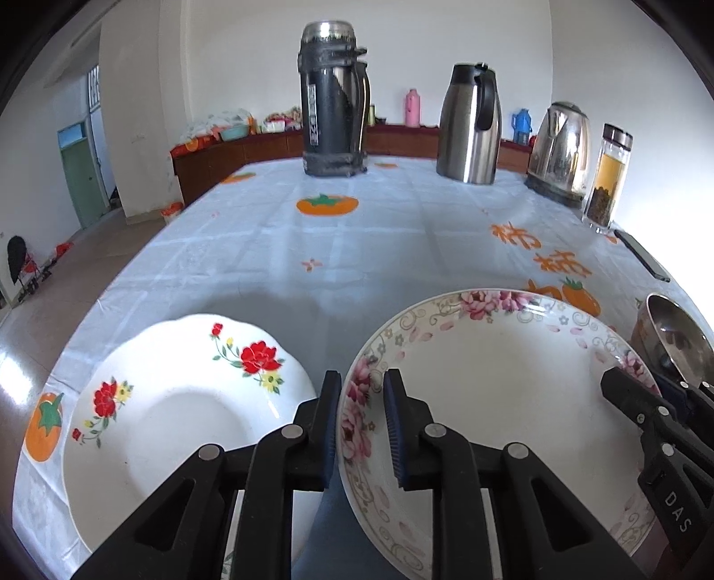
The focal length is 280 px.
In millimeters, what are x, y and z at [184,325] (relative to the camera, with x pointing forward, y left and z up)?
(154, 116, -11)

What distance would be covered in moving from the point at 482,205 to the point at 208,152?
2.414 m

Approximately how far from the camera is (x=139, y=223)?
2.594 meters

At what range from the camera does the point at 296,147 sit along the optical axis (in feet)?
6.130

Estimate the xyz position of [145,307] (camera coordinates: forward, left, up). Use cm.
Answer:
(21.2, 21.4, 0.0)

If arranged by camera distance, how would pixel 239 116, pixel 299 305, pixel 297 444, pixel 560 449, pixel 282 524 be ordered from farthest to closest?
pixel 239 116, pixel 299 305, pixel 560 449, pixel 297 444, pixel 282 524

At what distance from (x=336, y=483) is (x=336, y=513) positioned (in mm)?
16

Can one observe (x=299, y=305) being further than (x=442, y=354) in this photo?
Yes

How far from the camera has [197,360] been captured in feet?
0.493

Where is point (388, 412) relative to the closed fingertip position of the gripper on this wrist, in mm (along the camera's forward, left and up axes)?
(-35, -11, -4)

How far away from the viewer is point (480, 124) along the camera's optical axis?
1.211ft

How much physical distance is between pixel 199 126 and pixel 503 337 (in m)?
2.806

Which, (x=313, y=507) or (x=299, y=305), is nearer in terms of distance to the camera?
(x=313, y=507)

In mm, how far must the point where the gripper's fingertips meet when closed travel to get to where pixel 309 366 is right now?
49

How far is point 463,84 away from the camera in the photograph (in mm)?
360

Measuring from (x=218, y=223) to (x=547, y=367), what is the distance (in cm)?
40.9

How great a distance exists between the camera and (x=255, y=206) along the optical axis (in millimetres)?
381

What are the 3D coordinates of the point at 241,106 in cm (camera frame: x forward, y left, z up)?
(191.6, 113.5, 191.5)

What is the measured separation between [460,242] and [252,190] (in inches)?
14.87

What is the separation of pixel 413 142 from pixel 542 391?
218.1 centimetres

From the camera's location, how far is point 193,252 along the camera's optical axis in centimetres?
28.3

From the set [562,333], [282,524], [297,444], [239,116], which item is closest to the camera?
[282,524]

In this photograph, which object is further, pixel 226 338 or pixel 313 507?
pixel 226 338

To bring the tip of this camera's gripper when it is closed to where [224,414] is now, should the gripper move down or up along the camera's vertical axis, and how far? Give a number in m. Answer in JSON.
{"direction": "down", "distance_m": 0.027}

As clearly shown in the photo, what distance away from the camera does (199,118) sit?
75.53 inches

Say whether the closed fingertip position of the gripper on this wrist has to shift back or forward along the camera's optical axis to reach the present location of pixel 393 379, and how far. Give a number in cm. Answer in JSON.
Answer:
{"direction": "back", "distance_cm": 2.7}

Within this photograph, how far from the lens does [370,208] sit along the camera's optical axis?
0.353 meters
